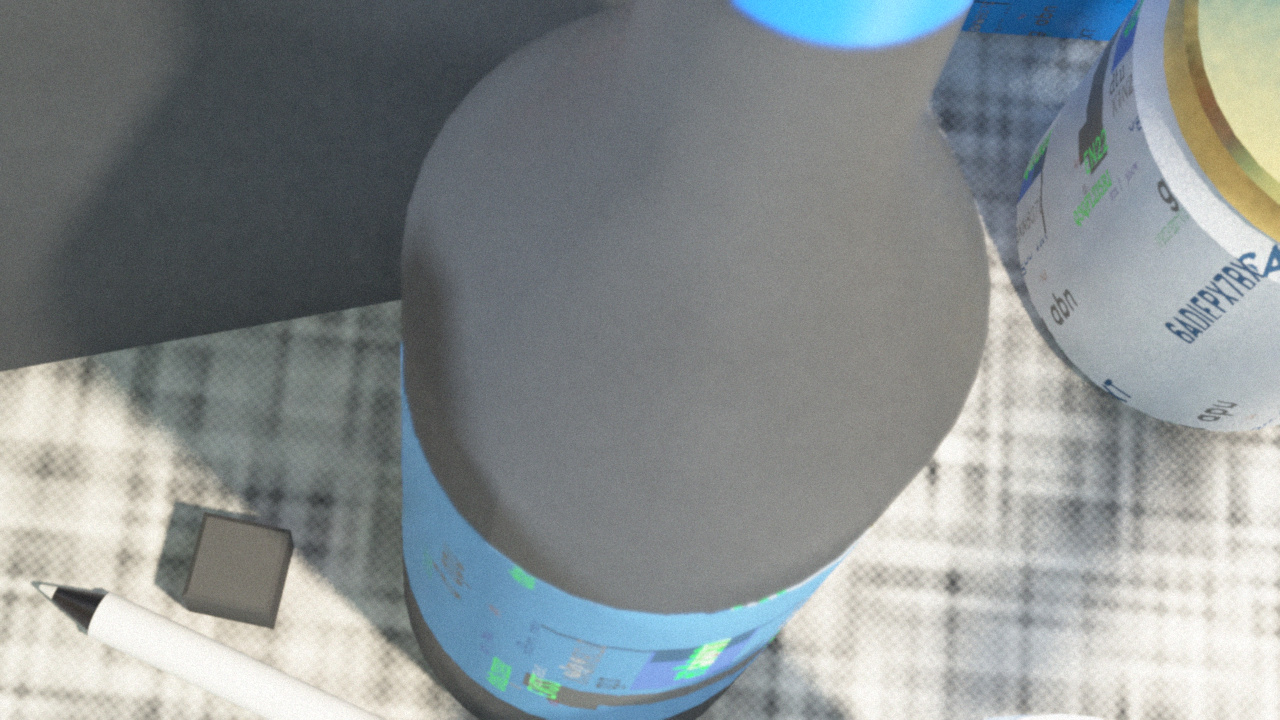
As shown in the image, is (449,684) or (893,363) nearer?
(893,363)

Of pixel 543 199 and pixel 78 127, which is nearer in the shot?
pixel 543 199

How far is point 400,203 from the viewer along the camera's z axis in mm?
420

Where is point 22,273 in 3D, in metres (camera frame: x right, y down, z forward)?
(-0.114, -0.016, 0.411)

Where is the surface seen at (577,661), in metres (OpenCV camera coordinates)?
(-0.010, 0.047, 0.349)

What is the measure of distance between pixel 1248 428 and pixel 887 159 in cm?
28.1

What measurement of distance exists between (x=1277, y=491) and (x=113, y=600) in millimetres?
247

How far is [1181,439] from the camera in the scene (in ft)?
1.582

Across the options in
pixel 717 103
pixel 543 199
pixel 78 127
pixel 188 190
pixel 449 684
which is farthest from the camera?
pixel 449 684

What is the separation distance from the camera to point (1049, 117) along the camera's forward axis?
50.2 centimetres

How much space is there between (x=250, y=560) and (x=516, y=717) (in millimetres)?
62

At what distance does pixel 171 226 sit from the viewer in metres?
0.405

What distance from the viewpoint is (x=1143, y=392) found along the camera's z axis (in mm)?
467

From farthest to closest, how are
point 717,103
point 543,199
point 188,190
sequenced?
point 188,190
point 543,199
point 717,103

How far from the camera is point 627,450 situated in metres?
0.258

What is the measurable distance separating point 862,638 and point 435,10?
180mm

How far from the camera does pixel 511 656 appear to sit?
14.44 inches

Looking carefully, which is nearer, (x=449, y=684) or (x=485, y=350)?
(x=485, y=350)

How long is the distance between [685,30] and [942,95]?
31.0 centimetres

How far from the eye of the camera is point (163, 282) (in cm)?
43.2

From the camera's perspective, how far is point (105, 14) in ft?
1.057

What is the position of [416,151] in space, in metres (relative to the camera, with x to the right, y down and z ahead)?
(-0.040, -0.037, 0.397)

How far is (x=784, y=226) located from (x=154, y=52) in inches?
5.78
